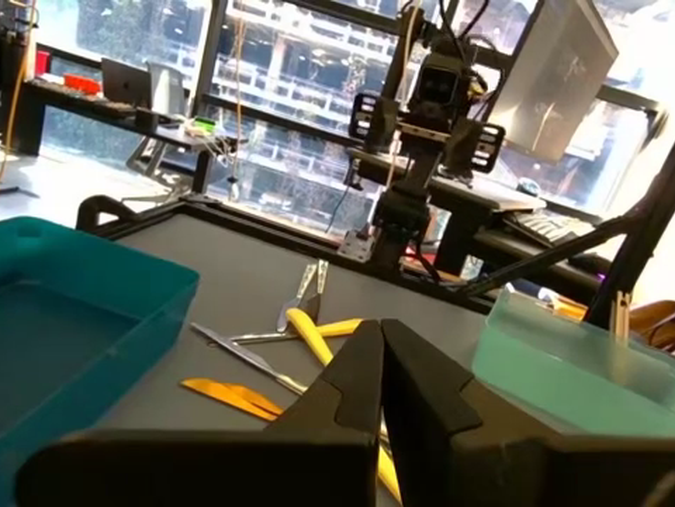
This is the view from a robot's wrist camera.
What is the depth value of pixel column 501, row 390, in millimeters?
I'd say 534 mm.
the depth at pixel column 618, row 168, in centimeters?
About 312.7 cm.
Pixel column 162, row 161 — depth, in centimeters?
Maybe 300.2 cm.
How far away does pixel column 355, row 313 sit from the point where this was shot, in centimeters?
About 62.2 cm.
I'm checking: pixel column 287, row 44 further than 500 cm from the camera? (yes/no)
No
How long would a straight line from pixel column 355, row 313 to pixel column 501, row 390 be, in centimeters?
About 20.7 cm.
